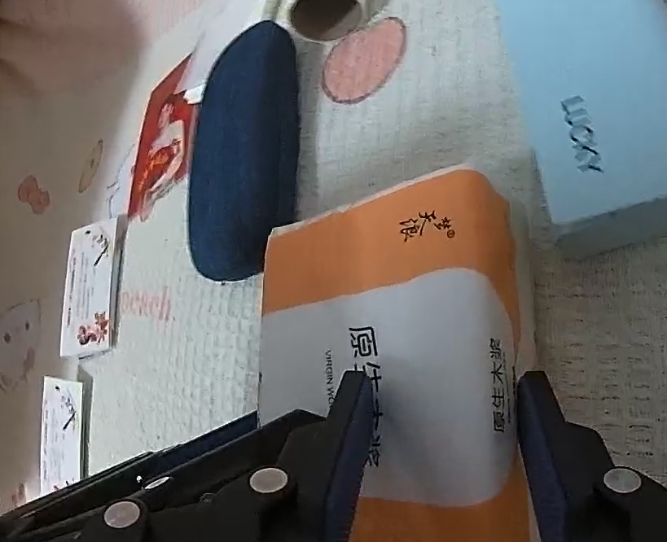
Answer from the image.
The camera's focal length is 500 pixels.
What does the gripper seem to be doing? It seems to be reaching around a package to grasp it.
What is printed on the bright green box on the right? The box on the right is light blue, not green, and it has "LUCKY" on it.
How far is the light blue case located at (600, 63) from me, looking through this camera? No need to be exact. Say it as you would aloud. twelve centimetres
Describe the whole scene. A black two-fingered gripper is positioned over an orange and white package with Chinese writing, lying on a pale, textured cloth with pinkish patterns. Around it are a dark blue oblong case, a light blue box, a red picture card and two small white cards. Part of a round, hollow object shows at the top edge.
